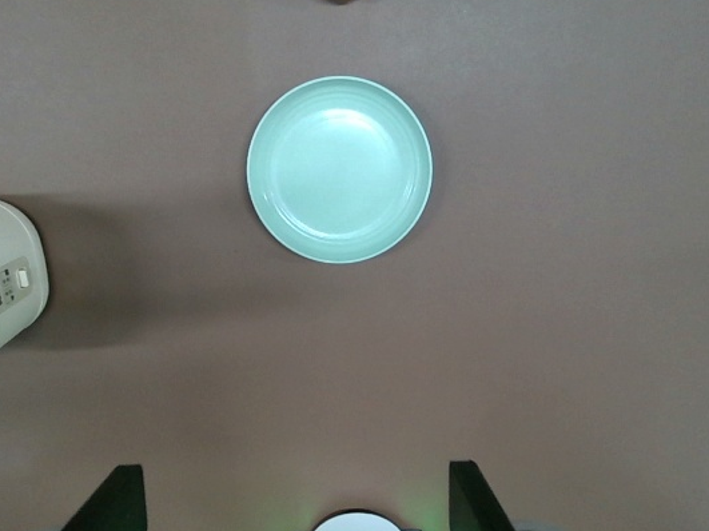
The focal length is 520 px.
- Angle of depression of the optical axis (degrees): 73 degrees
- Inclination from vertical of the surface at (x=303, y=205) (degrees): 89 degrees
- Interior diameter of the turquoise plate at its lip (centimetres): 18.2 centimetres
